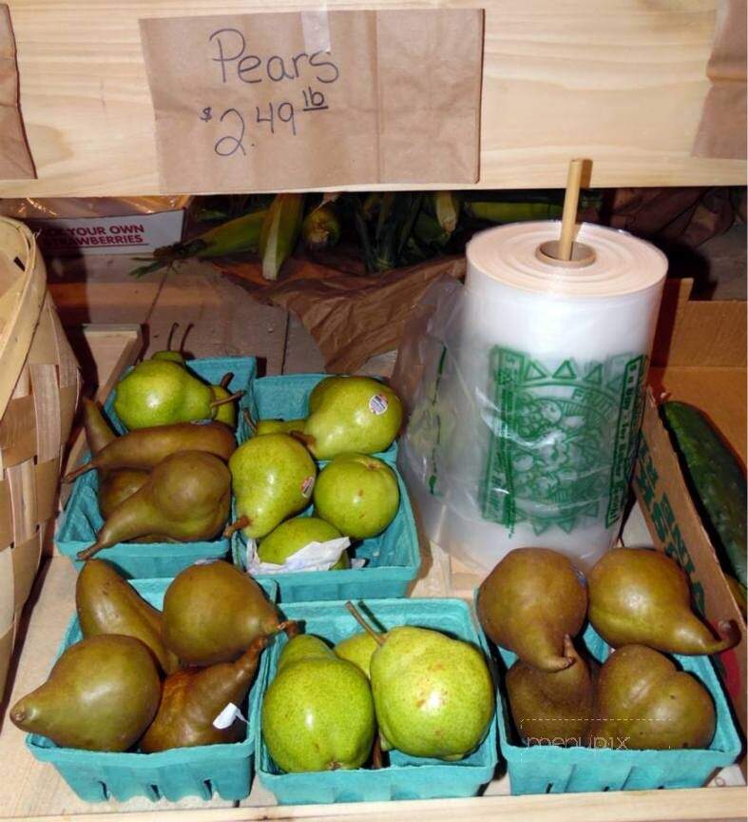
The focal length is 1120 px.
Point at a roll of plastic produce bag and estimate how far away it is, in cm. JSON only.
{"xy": [533, 395], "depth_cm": 79.4}
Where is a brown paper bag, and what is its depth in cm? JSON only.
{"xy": [315, 97], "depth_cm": 76.5}
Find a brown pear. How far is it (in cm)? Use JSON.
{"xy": [160, 445], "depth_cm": 89.4}
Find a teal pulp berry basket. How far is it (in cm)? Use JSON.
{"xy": [163, 764], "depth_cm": 70.8}
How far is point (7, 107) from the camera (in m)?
0.76
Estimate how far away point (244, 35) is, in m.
0.74
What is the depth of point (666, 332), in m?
1.17
